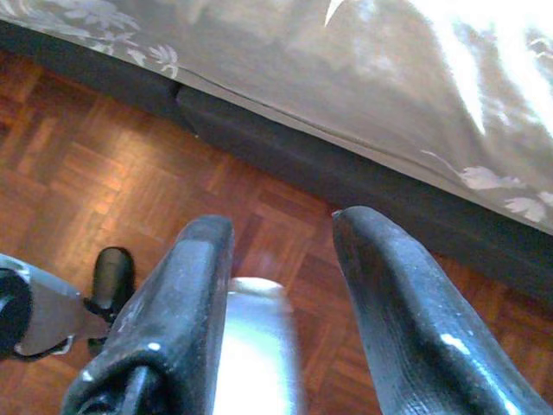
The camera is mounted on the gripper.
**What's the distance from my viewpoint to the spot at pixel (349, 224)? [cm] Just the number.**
9.1

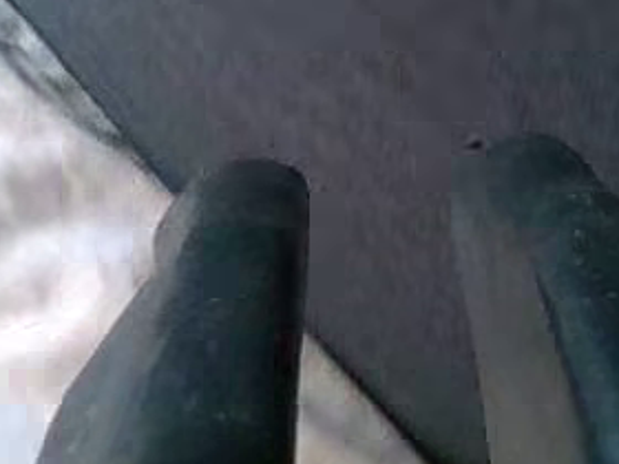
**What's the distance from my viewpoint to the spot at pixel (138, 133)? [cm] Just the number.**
31.7

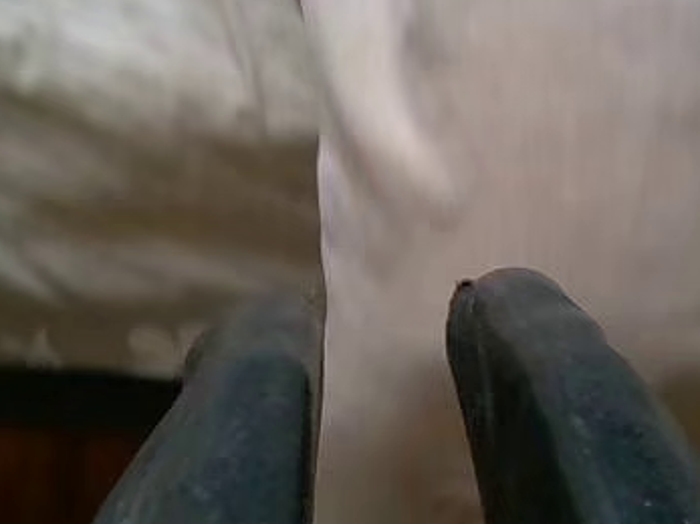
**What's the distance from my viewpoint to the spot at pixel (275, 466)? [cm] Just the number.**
6.1

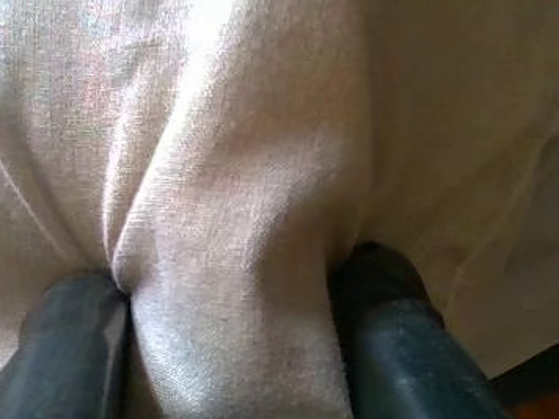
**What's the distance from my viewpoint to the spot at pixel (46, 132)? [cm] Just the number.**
8.2

